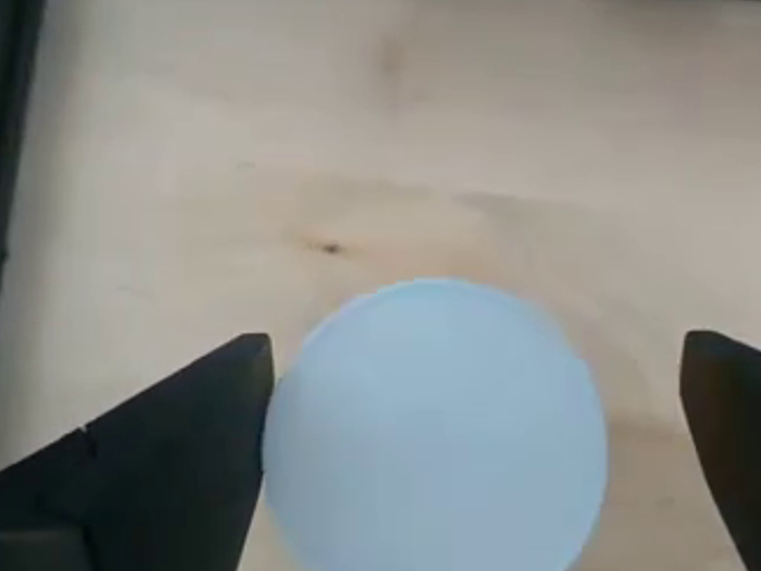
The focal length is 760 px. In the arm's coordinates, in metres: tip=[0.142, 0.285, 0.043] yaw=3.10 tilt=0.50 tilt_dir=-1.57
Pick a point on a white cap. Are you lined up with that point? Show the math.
White cap: at (434, 457)
Going straight down, the gripper lands at: (488, 358)
Gap right in the image ≈ -0.007 m
Gap up in the image ≈ -0.012 m
Image right, in the arm's axes = (cos(yaw), sin(yaw)) = (cos(3.10), sin(3.10)) = (-0.999, 0.042)
Image up, in the arm's axes = (-sin(yaw), cos(yaw)) = (-0.042, -0.999)
Move = gap right × image right + gap up × image up = -0.007 × (-0.999, 0.042) + (-0.012) × (-0.042, -0.999) = (0.007, 0.012) m
New position = tip + move = (0.142, 0.285) + (0.007, 0.012) = (0.149, 0.297) m
Length of the move = √(0.007² + 0.012²) = 0.014 m
Lined up (within 0.02 m)? 0.014 < 0.02, so yes
